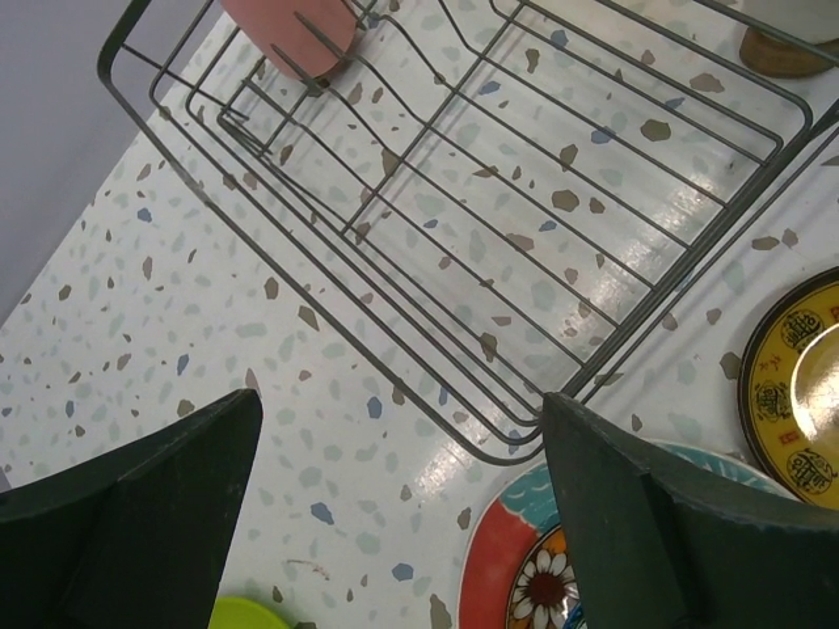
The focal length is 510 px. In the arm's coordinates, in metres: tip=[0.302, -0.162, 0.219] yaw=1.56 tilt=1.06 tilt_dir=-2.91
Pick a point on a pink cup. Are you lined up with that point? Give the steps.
Pink cup: pixel (272, 25)
Spot straight below the gripper: (531, 405)
Gap right in the image: about -0.152 m
Gap up in the image: about 0.255 m
Image right, in the arm's axes = (cos(yaw), sin(yaw)) = (cos(1.56), sin(1.56)) = (0.011, 1.000)
Image up, in the arm's axes = (-sin(yaw), cos(yaw)) = (-1.000, 0.011)
Move = gap right * image right + gap up * image up = -0.152 * (0.011, 1.000) + 0.255 * (-1.000, 0.011) = (-0.257, -0.149) m
Target = tip + move = (0.302, -0.162) + (-0.257, -0.149) = (0.045, -0.311) m
Distance to move = sqrt((-0.257)^2 + (-0.149)^2) = 0.297 m
Lined up (within 0.02 m)? 0.297 >= 0.02, so no
